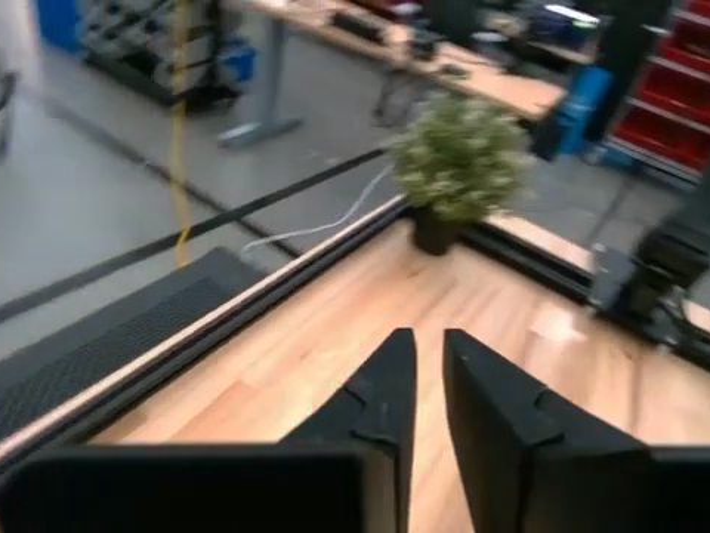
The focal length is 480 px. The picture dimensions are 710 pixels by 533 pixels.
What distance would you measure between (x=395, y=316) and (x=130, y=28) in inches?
115.89

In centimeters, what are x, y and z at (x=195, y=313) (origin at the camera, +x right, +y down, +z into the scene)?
(-23.5, 7.0, 72.9)

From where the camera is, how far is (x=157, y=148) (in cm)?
253.2

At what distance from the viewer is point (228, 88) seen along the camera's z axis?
10.235ft

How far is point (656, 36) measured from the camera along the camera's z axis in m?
3.49

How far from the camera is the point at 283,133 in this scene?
3.05 metres

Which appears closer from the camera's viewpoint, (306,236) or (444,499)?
(444,499)

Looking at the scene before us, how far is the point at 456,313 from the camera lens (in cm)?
59.5

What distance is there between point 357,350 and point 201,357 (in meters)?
0.15

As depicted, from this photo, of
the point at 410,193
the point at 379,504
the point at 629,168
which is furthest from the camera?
the point at 629,168

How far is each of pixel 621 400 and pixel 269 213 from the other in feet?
6.36

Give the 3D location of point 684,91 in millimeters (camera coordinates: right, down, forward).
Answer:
(2522, -1345, 3486)

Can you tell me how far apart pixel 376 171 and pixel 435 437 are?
258.9 cm

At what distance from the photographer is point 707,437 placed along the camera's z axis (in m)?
0.51

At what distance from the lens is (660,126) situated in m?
3.65

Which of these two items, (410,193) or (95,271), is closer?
(410,193)

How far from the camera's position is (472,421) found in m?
0.08

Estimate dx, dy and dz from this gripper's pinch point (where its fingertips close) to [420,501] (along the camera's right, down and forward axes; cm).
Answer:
(3.7, 17.2, 27.7)

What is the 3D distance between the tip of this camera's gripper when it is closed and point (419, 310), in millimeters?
481

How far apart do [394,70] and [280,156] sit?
953 mm

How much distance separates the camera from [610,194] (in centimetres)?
351.0

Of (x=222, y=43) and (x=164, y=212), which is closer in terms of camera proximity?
(x=164, y=212)

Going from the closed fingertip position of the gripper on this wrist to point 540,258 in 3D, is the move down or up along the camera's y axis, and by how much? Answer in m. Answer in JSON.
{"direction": "up", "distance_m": 0.033}

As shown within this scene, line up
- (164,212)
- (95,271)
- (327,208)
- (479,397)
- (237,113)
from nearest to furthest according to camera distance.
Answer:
(479,397), (95,271), (164,212), (327,208), (237,113)

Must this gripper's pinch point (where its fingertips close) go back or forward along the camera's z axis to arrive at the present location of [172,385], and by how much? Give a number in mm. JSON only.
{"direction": "forward", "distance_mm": 317}

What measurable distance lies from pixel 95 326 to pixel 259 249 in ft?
4.55

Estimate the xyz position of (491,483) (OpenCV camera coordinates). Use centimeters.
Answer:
(2.1, 3.3, 7.1)
